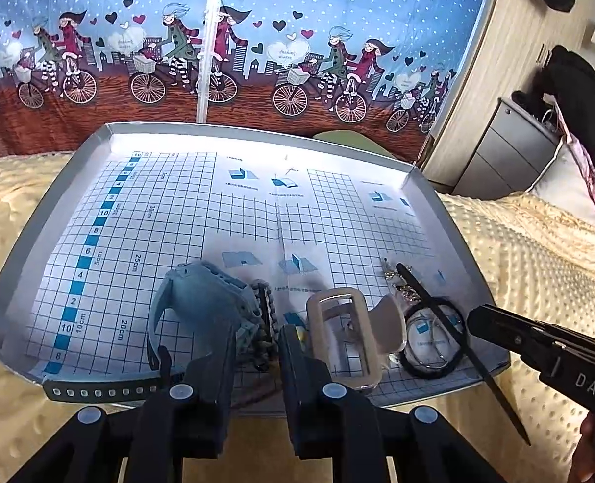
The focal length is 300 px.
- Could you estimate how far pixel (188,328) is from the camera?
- Roughly 16.0 cm.
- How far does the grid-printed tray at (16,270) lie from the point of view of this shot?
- It's about 12.7 cm away.
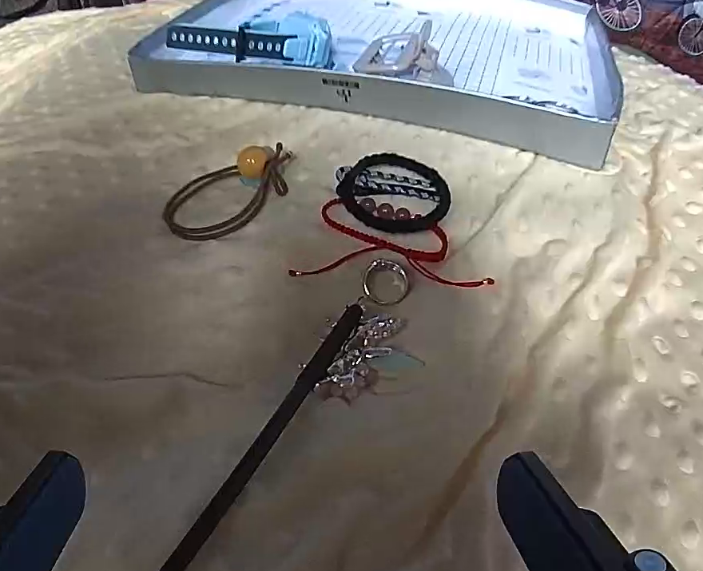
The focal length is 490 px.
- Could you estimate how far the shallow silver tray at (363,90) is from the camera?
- Roughly 28.0 cm.
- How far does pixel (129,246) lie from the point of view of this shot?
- It's about 22.4 cm away.
